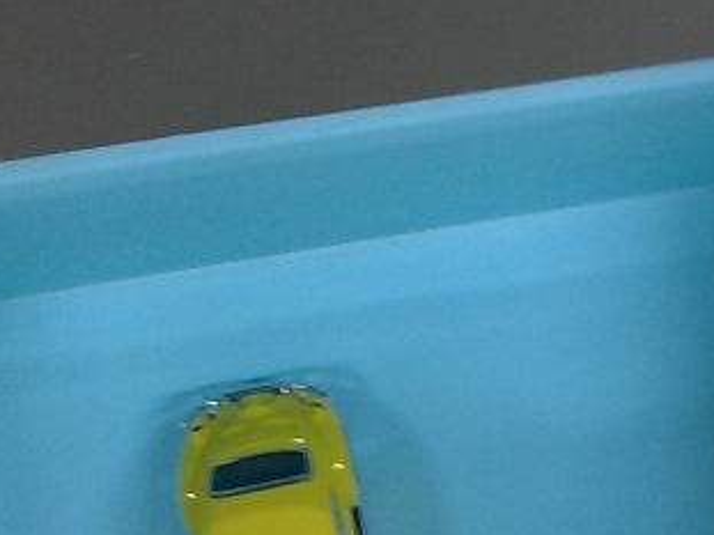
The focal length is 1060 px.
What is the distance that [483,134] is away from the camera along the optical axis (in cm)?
22.4

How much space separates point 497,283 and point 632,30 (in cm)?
9.0

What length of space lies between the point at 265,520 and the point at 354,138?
0.105 metres

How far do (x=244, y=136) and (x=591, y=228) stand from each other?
0.135 meters

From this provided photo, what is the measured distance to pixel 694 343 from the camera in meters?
0.309

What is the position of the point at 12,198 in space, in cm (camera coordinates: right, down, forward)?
(-6.8, -1.3, 22.3)

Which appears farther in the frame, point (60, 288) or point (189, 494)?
point (60, 288)

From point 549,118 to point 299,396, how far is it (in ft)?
0.370

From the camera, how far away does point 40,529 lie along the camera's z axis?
0.307m

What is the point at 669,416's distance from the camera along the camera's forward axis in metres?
0.308

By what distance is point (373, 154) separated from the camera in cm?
22.8

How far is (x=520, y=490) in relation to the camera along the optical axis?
0.308m

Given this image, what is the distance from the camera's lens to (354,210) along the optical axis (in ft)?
0.904

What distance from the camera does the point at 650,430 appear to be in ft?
1.011

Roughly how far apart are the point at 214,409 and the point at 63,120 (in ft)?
0.325

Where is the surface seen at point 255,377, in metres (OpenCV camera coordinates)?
(-0.029, 0.032, 0.310)

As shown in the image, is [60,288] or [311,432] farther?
[60,288]

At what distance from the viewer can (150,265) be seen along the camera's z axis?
0.991 ft

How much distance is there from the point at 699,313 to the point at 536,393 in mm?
55

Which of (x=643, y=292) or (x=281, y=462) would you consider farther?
(x=643, y=292)

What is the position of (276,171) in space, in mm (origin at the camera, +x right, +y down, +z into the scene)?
(-17, -20, 230)
